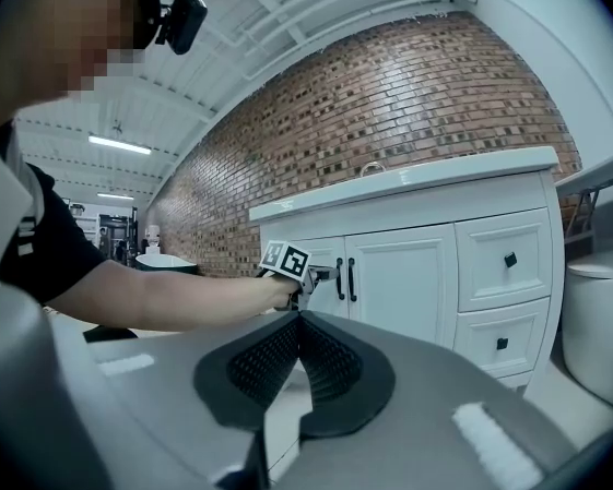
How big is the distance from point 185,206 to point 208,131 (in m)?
1.294

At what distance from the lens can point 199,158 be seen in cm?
208.1

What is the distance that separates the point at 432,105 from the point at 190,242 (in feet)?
9.833

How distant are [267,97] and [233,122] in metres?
0.582

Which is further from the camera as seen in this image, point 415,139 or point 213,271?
point 213,271

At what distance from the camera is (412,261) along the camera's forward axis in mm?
378

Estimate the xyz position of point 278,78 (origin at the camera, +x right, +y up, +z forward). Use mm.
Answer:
(-277, 1706, 1198)

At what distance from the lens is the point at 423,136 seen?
26.34 inches

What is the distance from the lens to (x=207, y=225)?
184.9 centimetres

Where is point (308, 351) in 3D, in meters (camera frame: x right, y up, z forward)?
(0.002, -0.070, 0.099)

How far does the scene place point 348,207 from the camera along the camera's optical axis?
0.461 metres

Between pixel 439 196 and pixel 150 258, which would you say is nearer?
pixel 439 196

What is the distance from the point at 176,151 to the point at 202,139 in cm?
119.9

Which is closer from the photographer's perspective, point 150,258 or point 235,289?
point 235,289

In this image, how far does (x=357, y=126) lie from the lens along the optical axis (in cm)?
85.5

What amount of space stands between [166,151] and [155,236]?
1.869 m

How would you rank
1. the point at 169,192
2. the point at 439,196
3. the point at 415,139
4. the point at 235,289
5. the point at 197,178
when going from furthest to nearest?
the point at 169,192, the point at 197,178, the point at 415,139, the point at 439,196, the point at 235,289

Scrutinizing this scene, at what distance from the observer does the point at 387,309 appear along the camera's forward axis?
16.22 inches

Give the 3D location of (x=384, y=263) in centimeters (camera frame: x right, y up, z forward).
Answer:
(20.4, -5.1, 41.6)

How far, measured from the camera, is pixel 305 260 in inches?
13.81

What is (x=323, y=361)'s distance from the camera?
0.084 metres

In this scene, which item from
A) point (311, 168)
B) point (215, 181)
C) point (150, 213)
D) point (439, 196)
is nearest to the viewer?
point (439, 196)

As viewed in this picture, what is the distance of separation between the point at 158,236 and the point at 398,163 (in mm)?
4509
